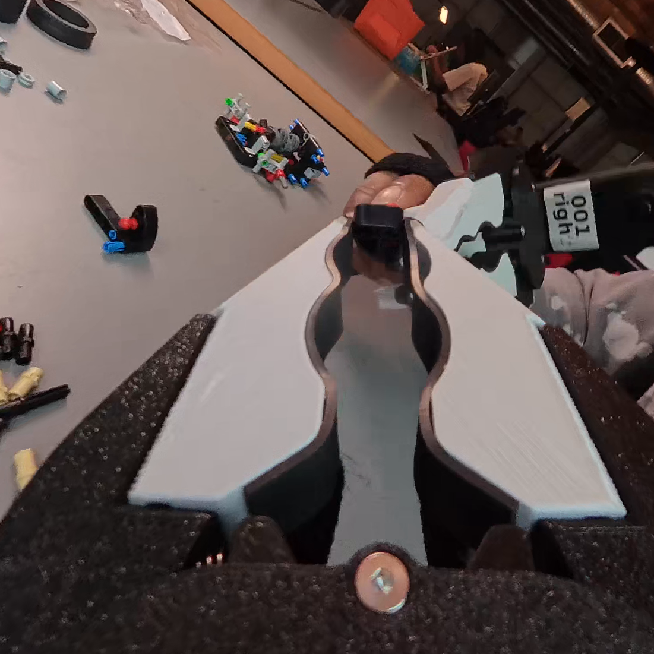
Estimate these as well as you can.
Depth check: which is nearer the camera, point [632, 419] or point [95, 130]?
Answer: point [632, 419]
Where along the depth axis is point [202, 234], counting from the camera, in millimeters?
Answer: about 307mm
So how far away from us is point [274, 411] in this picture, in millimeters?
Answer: about 79mm
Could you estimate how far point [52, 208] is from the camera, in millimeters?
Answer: about 245mm
